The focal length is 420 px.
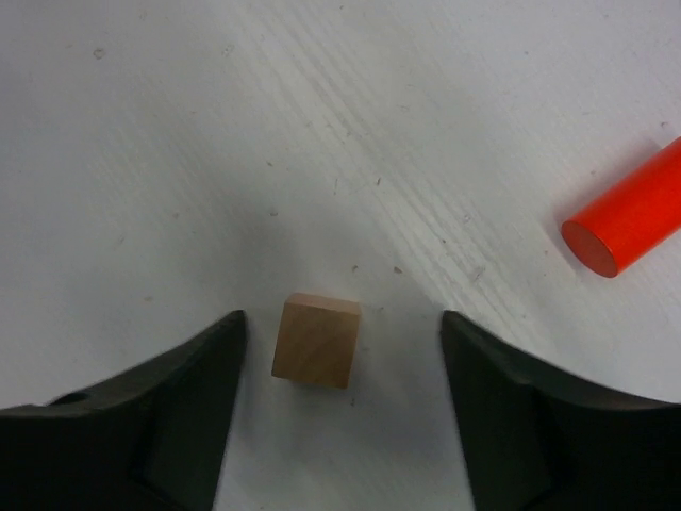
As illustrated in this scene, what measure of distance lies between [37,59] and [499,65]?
0.172m

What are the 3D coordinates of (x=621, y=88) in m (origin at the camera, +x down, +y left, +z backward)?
(-0.065, -0.102, -0.155)

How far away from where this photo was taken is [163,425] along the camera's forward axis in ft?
0.268

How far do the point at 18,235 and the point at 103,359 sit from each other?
0.056 meters

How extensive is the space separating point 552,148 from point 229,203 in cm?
12.2

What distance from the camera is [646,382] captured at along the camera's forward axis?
157mm

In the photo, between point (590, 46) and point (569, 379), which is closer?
point (569, 379)

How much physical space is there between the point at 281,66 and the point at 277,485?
0.517 feet

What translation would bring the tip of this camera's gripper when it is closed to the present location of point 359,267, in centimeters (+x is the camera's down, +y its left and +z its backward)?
(-1.6, -0.5, -0.7)

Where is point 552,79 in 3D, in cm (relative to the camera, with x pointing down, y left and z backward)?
(-6.8, -7.6, -15.5)

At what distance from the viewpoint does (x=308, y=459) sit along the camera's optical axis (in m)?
0.158

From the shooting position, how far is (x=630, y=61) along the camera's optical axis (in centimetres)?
15.5

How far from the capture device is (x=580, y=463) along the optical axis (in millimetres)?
62

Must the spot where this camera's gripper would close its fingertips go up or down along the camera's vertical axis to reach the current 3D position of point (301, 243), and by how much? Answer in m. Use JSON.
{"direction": "up", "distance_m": 0.025}

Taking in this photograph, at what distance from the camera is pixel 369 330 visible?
156 millimetres

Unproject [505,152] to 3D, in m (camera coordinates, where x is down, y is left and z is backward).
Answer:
(-0.041, -0.058, -0.155)

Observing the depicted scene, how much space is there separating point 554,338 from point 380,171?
0.091m

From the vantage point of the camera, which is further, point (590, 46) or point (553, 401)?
point (590, 46)

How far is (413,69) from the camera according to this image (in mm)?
155

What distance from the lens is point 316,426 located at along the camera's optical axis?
15.7 centimetres

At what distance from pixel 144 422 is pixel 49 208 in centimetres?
12.2

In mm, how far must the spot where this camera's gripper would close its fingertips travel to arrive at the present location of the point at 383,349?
22

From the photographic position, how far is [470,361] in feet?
0.371

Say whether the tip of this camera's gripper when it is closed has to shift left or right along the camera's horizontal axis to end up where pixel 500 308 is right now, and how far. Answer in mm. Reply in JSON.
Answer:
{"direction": "right", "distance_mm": 58}
